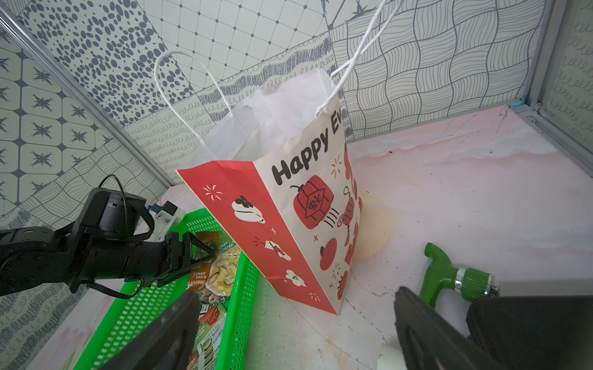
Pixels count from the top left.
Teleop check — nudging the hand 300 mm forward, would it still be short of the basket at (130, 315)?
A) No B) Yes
A
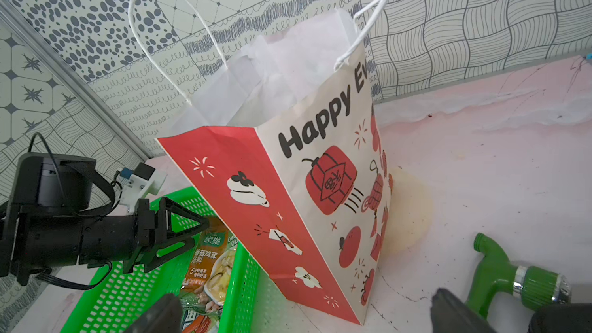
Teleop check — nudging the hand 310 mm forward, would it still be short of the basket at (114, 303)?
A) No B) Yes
A
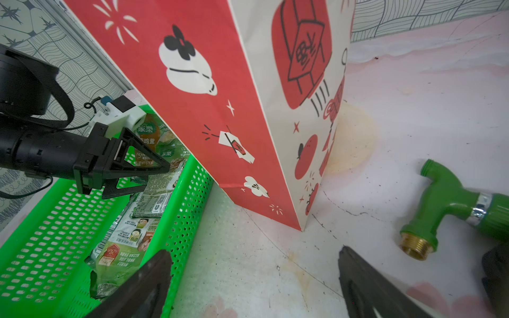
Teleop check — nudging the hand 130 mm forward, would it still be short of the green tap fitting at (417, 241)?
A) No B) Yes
A
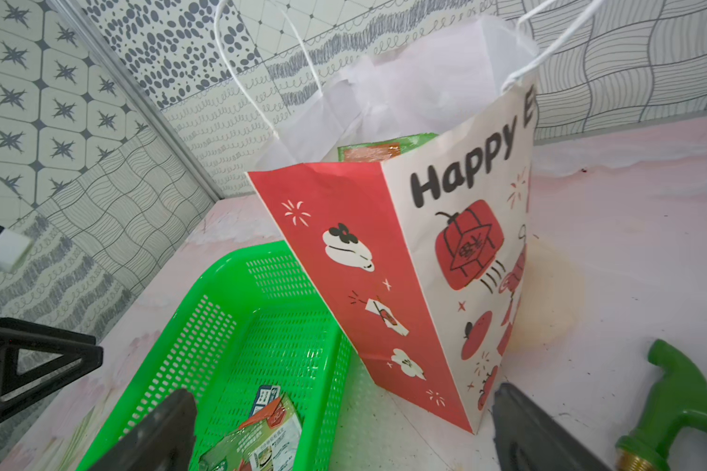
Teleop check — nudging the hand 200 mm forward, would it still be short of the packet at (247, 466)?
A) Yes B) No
B
